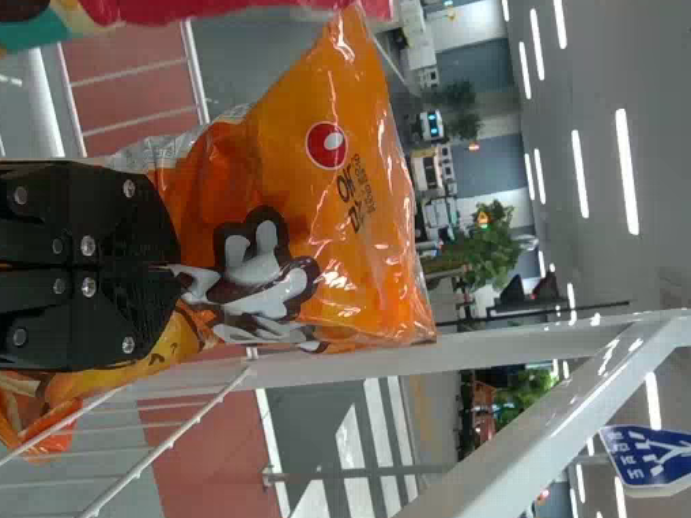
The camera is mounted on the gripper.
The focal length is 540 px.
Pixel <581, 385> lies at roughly 187 mm from the camera.
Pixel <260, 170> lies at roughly 191 mm from the camera.
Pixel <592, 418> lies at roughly 177 mm from the camera.
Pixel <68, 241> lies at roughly 129 mm from the camera.
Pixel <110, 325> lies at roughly 140 mm from the camera.
